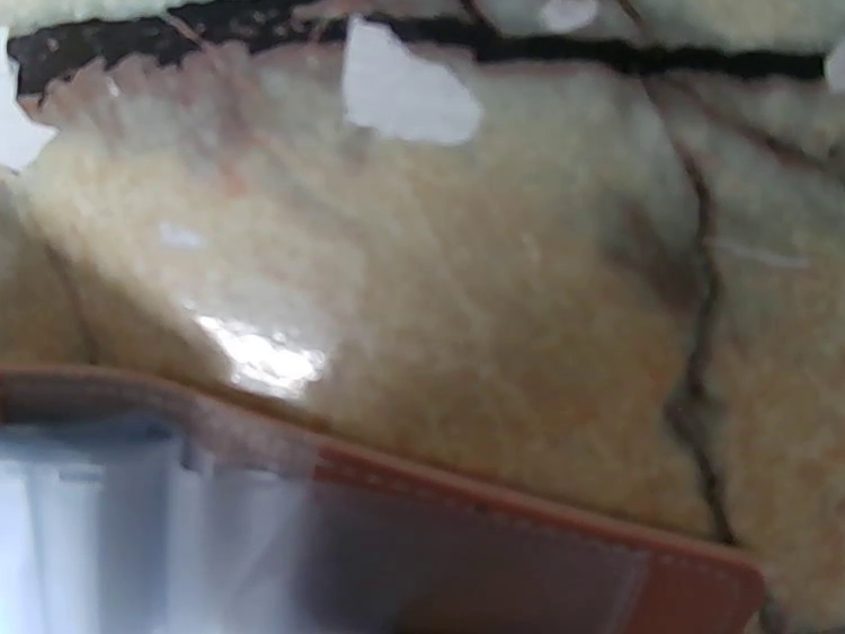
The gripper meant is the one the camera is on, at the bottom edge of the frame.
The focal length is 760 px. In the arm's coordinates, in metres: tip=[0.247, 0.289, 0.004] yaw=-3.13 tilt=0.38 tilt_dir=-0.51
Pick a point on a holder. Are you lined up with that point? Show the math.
Holder: pixel (531, 542)
Spot straight below the gripper: (343, 610)
Error right in the picture ≈ 0.022 m
Error up in the picture ≈ 0.016 m
Picture right, in the arm's axes = (cos(yaw), sin(yaw)) = (cos(-3.13), sin(-3.13)) = (-1.000, -0.012)
Picture up, in the arm's axes = (-sin(yaw), cos(yaw)) = (0.012, -1.000)
Move = error right * picture right + error up * picture up = 0.022 * (-1.000, -0.012) + 0.016 * (0.012, -1.000) = (-0.022, -0.016) m
Target = tip + move = (0.247, 0.289) + (-0.022, -0.016) = (0.225, 0.273) m
Length of the move = sqrt((-0.022)^2 + (-0.016)^2) = 0.027 m
Lined up (within 0.02 m)? 0.027 >= 0.02, so no
